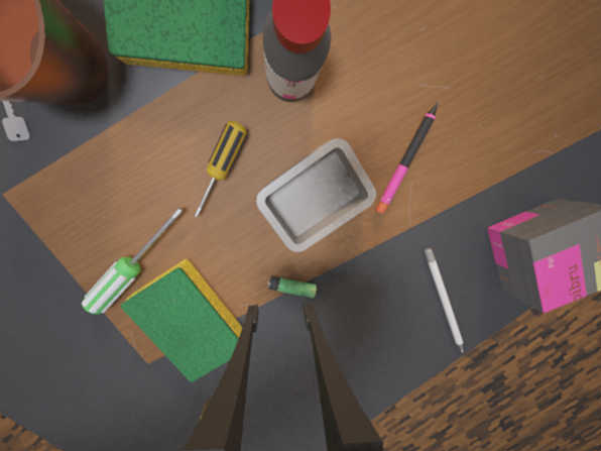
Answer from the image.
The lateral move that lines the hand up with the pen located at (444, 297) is 18.4 centimeters to the right.
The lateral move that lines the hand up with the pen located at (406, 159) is 12.3 centimeters to the right.
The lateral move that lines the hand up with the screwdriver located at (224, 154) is 4.8 centimeters to the left.
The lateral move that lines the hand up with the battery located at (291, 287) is 1.2 centimeters to the right.
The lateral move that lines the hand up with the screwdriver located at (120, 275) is 15.5 centimeters to the left.
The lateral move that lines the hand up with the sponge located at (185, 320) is 9.7 centimeters to the left.
